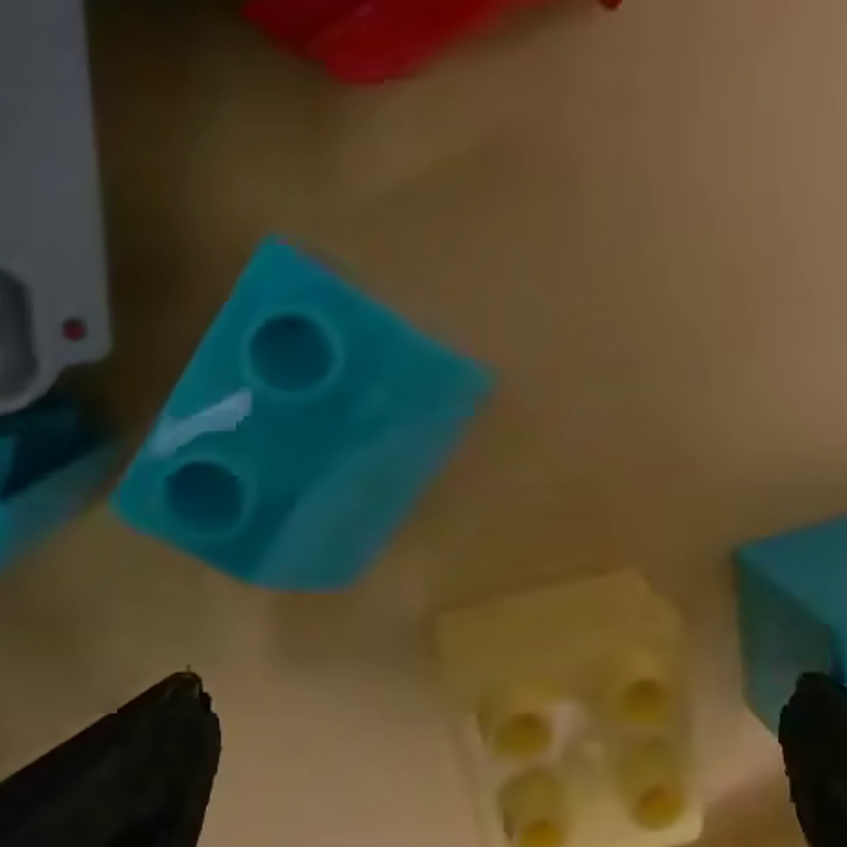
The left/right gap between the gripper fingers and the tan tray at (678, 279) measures 2.7cm right.
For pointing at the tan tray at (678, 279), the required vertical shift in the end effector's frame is up.
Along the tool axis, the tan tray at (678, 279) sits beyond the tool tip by 3.5cm.
